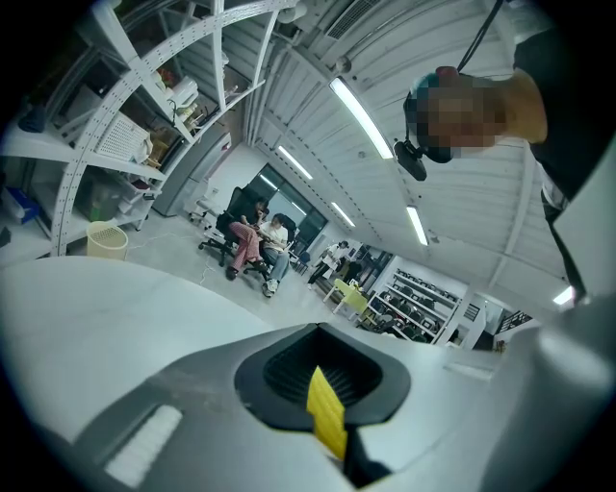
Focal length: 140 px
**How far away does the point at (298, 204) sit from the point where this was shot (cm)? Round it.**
431cm

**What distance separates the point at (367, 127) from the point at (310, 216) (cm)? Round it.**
303cm

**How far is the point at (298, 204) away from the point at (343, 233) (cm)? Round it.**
160cm

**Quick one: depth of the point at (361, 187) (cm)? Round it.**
313cm

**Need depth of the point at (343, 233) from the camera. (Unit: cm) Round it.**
431cm

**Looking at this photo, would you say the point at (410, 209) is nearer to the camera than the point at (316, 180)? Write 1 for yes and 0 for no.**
1

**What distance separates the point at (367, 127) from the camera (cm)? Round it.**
135cm

